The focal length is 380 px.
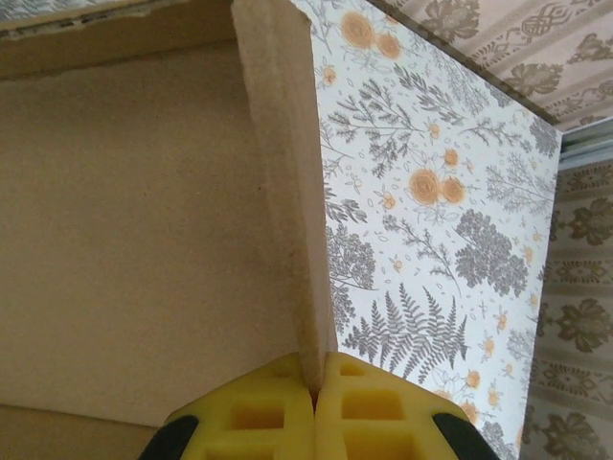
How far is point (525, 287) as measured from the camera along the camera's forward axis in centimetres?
46.5

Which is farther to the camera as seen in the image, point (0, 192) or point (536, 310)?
point (536, 310)

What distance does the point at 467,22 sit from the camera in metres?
0.416

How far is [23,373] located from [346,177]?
28.9cm

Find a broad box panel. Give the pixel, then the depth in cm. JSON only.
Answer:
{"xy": [124, 220], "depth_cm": 13.8}

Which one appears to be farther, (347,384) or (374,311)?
(374,311)

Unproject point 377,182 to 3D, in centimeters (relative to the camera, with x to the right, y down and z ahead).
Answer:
(7.1, -4.9, 38.8)

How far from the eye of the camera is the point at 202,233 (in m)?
0.131

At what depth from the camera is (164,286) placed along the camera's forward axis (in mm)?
139

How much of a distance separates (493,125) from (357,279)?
10.97 inches

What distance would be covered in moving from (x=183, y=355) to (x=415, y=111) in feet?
1.212

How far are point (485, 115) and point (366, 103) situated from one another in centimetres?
17.6

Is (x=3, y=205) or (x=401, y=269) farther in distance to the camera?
(x=401, y=269)

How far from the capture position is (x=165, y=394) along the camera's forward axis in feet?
0.487

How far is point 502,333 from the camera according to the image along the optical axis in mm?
441

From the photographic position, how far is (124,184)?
5.31 inches

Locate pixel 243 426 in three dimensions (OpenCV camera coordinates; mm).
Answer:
(-13, 38, 71)

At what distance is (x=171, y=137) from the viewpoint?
0.126 meters
